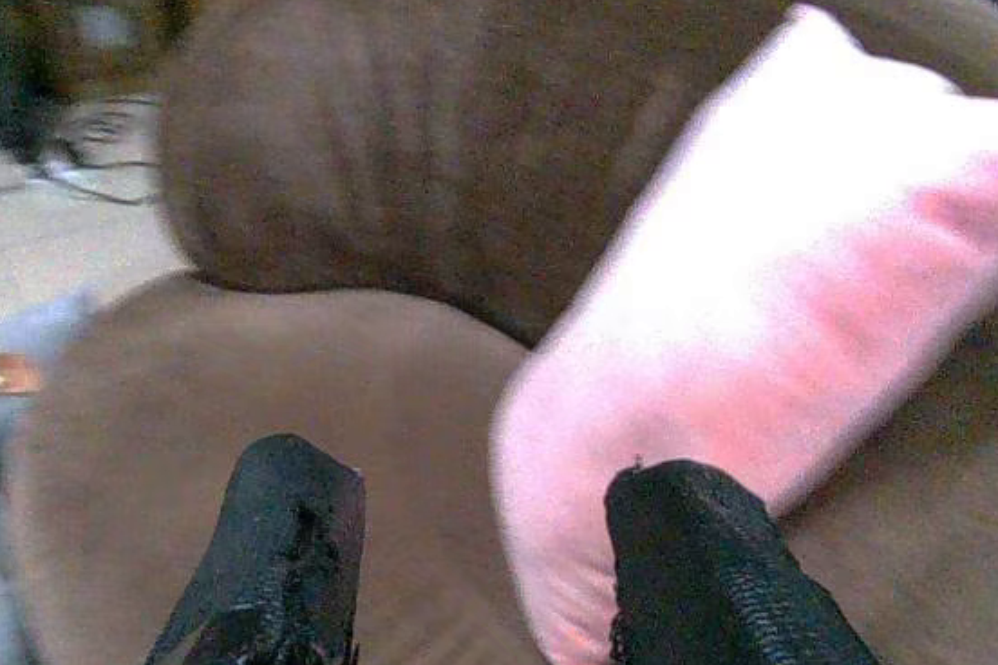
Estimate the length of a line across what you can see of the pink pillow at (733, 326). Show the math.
Physical size ≈ 36.6 cm
Edges: (510, 559), (954, 96)
Apparent size = √((954 - 510)² + (559 - 96)²) = 641 px
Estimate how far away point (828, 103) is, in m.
0.370
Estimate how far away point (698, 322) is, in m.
0.385
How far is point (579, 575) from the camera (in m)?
0.461
